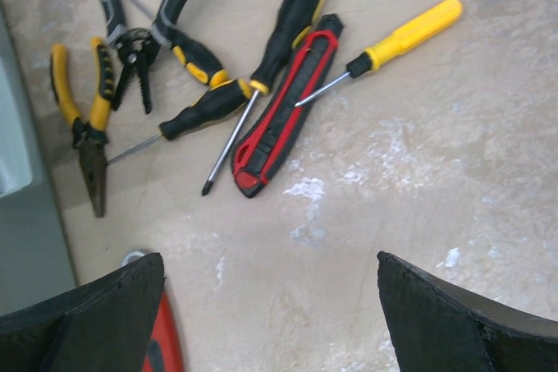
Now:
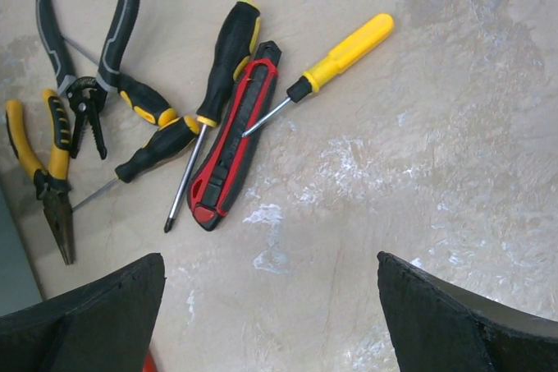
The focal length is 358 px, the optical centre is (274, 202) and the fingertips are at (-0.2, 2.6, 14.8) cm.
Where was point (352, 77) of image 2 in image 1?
[412, 60]
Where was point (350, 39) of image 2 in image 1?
[417, 20]
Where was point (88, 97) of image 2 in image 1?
[139, 49]
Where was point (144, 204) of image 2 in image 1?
[182, 165]
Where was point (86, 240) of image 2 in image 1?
[118, 195]
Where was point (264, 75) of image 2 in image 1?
[324, 48]
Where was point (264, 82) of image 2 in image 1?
[324, 54]
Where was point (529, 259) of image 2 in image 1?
out of view
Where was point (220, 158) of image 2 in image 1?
[269, 126]
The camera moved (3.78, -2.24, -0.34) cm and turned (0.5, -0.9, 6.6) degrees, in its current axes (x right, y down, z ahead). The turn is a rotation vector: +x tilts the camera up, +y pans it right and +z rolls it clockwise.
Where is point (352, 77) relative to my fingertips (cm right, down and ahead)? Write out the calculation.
In image 1: (412, 60)
Lens distortion: small
Without the rotation = (412, 60) rotated by (-0.5, 0.9, -6.6) degrees = (401, 48)
Shift in x = 401 − 352 = 49 px
Pixels from centre = 401 − 274 = 127 px
Depth = (focal length × move right − pixels from centre × move ahead) ÷ shift = (358 × 3.78 − 127 × (-0.34)) ÷ 49 = (1353.24 − (-43.18)) ÷ 49 = 1396.42 ÷ 49 = 28.5 cm
Right of the camera = (x − centre x) × depth ÷ focal length = (352 − 274) × 28.5 ÷ 358 = 6.2 cm
Down from the camera = (y − centre y) × depth ÷ focal length = (77 − 202) × 28.5 ÷ 358 = -10.0 cm
Offset = (right, down, depth) − fingertips = (6.2, -10.0, 28.5) − (-0.2, 2.6, 14.8) = (6.4, -12.6, 13.7) cm
Between the fingers? no
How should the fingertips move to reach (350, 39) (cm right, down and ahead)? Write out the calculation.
In image 1: (417, 20)
Lens distortion: small
Without the rotation = (417, 20) rotated by (-0.5, 0.9, -6.6) degrees = (401, 7)
Shift in x = 401 − 350 = 51 px
Pixels from centre = 401 − 274 = 127 px
Depth = (focal length × move right − pixels from centre × move ahead) ÷ shift = (358 × 3.78 − 127 × (-0.34)) ÷ 51 = (1353.24 − (-43.18)) ÷ 51 = 1396.42 ÷ 51 = 27.4 cm
Right of the camera = (x − centre x) × depth ÷ focal length = (350 − 274) × 27.4 ÷ 358 = 5.8 cm
Down from the camera = (y − centre y) × depth ÷ focal length = (39 − 202) × 27.4 ÷ 358 = -12.5 cm
Offset = (right, down, depth) − fingertips = (5.8, -12.5, 27.4) − (-0.2, 2.6, 14.8) = (6.0, -15.1, 12.6) cm
Between the fingers? no
